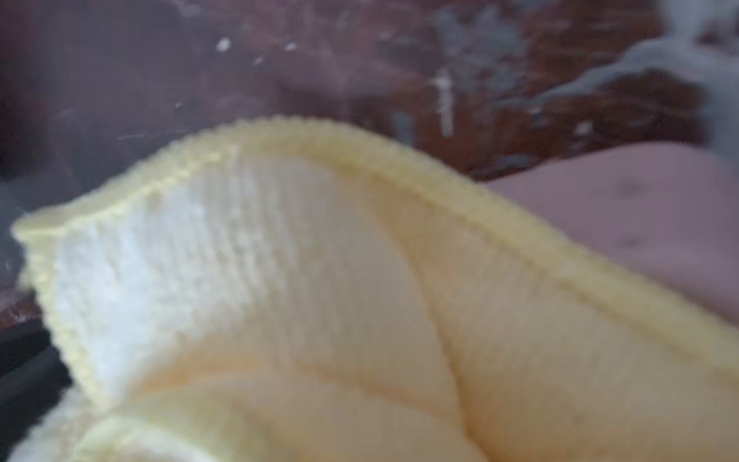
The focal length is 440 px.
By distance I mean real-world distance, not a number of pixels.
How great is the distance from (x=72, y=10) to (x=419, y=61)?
106mm

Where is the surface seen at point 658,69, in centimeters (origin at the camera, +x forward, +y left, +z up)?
(7.1, -4.8, 2.5)

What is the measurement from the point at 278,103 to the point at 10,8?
9.9cm

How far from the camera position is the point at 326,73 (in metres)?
0.103

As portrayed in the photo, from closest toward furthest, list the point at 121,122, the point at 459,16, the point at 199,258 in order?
the point at 199,258, the point at 459,16, the point at 121,122

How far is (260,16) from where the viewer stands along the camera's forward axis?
0.105 m

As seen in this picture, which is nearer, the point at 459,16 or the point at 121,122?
the point at 459,16

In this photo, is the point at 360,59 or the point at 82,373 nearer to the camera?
the point at 82,373

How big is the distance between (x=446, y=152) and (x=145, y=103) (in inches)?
3.70

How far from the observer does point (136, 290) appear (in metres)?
0.056

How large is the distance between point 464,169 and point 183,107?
83mm

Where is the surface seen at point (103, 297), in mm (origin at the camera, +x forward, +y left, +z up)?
(58, 33, -8)

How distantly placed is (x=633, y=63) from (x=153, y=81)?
12.1cm

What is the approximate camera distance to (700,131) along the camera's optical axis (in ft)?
0.235

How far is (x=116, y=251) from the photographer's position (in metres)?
0.057

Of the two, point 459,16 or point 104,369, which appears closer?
point 104,369

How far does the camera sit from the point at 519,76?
0.083 m

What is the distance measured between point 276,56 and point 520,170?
0.203 feet

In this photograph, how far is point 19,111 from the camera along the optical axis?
0.175 metres

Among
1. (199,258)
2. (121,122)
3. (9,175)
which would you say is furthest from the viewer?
(9,175)

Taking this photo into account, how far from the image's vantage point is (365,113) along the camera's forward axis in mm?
103

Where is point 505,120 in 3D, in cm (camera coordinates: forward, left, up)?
(8.8, -2.8, 2.0)

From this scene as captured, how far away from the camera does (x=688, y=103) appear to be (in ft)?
0.233
